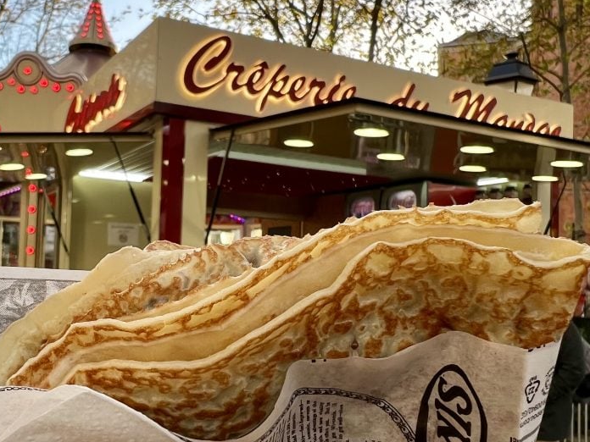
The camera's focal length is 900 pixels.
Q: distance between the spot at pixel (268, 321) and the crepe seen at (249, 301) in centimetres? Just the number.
0.8
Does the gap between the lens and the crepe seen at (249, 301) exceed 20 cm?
yes
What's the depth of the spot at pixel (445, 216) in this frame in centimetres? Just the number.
25.3
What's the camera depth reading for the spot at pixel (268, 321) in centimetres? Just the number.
25.0
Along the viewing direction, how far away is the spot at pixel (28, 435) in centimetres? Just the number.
23.9
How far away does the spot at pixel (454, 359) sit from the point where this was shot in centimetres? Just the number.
27.0
